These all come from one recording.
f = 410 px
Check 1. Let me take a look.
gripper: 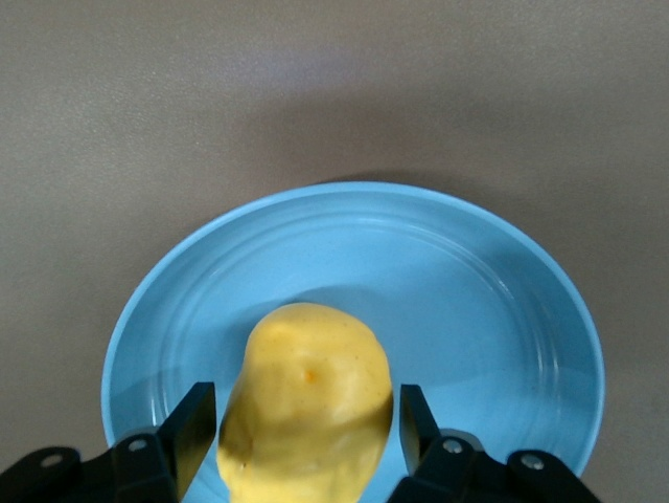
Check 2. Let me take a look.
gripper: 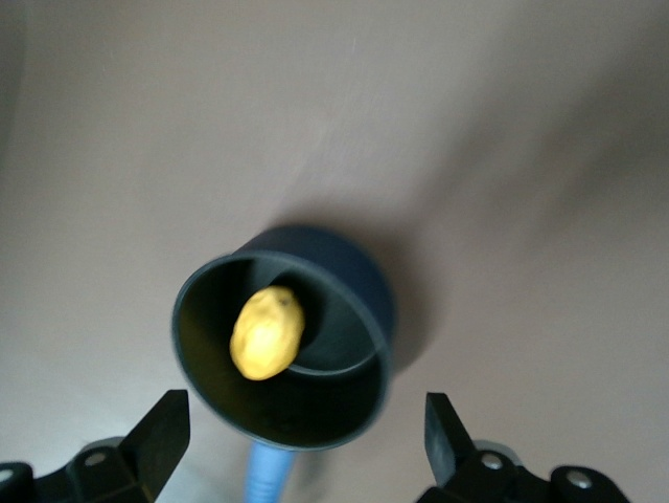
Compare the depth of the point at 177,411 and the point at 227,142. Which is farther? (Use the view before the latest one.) The point at 227,142.
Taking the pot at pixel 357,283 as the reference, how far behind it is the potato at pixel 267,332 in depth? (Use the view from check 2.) Roughly 5.0 cm.
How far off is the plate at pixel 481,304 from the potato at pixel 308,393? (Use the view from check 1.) Roughly 7.9 cm.
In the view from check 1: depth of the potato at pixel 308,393 Roughly 13.0 cm.
